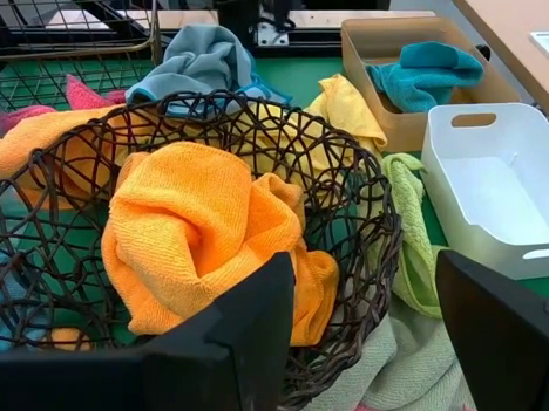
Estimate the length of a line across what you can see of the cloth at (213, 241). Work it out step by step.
Physical size ≈ 14.6 cm
Edge pixels: (103, 233), (306, 249)
Apparent size = √((306 − 103)² + (249 − 233)²) = 204 px
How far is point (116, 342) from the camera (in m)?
0.322
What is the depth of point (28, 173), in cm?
30.8
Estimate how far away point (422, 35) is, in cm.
65.4
